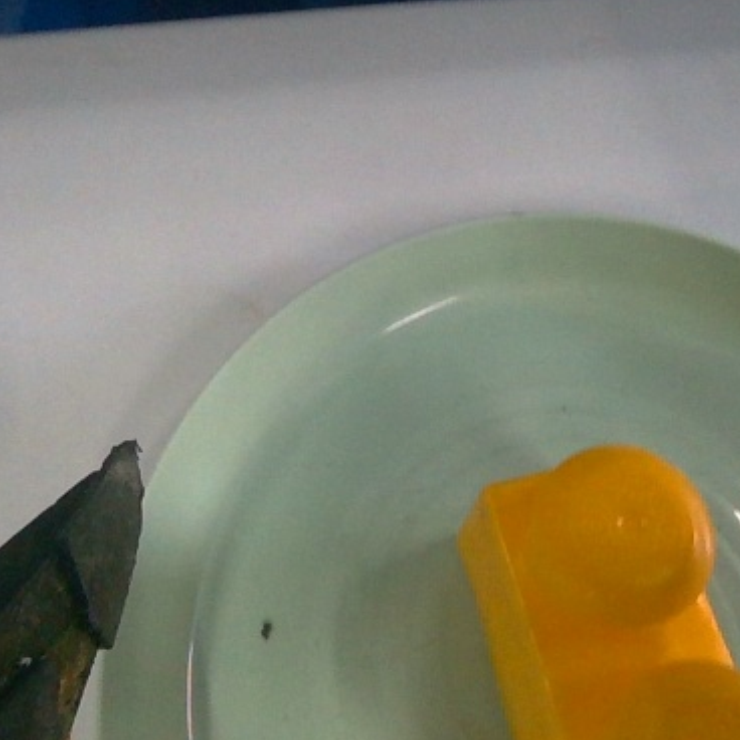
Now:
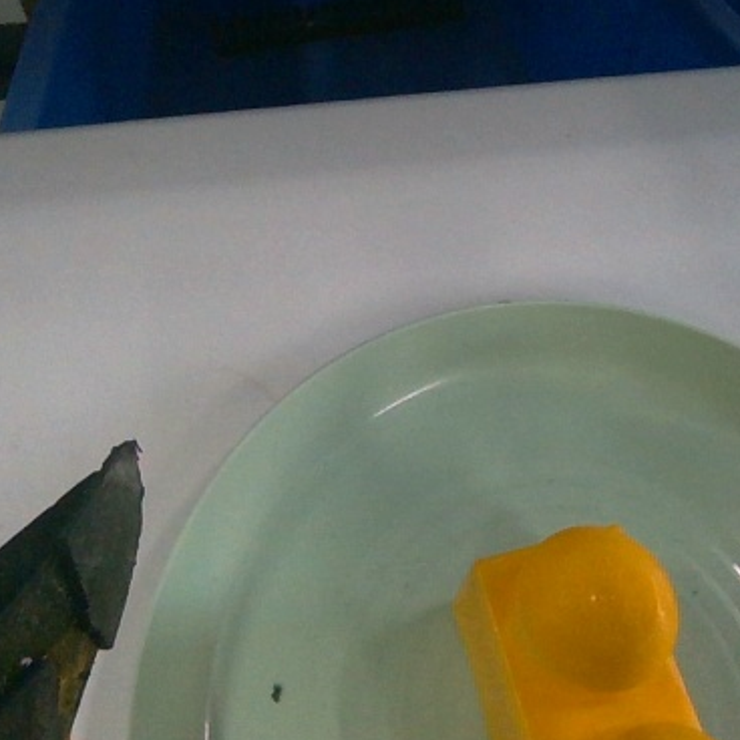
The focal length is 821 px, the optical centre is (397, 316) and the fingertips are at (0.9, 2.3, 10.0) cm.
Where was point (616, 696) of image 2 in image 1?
[641, 633]
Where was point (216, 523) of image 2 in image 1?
[199, 451]
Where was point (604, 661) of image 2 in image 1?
[629, 594]
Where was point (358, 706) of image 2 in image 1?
[356, 644]
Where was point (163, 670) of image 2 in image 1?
[143, 609]
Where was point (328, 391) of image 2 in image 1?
[322, 311]
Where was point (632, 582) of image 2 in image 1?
[663, 507]
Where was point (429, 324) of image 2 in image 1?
[433, 240]
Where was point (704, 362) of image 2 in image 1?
[730, 282]
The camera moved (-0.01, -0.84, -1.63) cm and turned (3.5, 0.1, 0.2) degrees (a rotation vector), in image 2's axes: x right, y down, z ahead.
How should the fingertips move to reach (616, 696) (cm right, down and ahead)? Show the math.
Match in image 1: (641, 633)
Lens distortion: small
With the camera's turn undone = (641, 633) rotated by (-3.5, -0.1, -0.2) degrees = (647, 691)
Disparity in x = 647 - 616 = 31 px
Pixels from centre = 647 - 397 = 250 px
Depth = (focal length * move right - pixels from centre * move ahead) / disparity = (821 * (-0.01) - 250 * (-1.63)) / 31 = (-8.21 - (-407.5)) / 31 = 399.29 / 31 = 12.9 cm
Right of the camera = (x - centre x) * depth / focal length = (616 - 397) * 12.9 / 821 = 3.4 cm
Down from the camera = (y - centre y) * depth / focal length = (696 - 316) * 12.9 / 821 = 6.0 cm
From the fingertips = (right, down, depth) - fingertips = (3.4, 6.0, 12.9) - (0.9, 2.3, 10.0) = (2.5, 3.7, 2.9) cm
Between the fingers? no
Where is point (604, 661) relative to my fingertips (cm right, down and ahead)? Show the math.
Match in image 1: (629, 594)
Lens distortion: small
With the camera's turn undone = (629, 594) rotated by (-3.5, -0.1, -0.2) degrees = (634, 650)
Disparity in x = 634 - 604 = 30 px
Pixels from centre = 634 - 397 = 237 px
Depth = (focal length * move right - pixels from centre * move ahead) / disparity = (821 * (-0.01) - 237 * (-1.63)) / 30 = (-8.21 - (-386.31)) / 30 = 378.1 / 30 = 12.6 cm
Right of the camera = (x - centre x) * depth / focal length = (604 - 397) * 12.6 / 821 = 3.2 cm
Down from the camera = (y - centre y) * depth / focal length = (661 - 316) * 12.6 / 821 = 5.3 cm
From the fingertips = (right, down, depth) - fingertips = (3.2, 5.3, 12.6) - (0.9, 2.3, 10.0) = (2.3, 3.0, 2.6) cm
Between the fingers? no
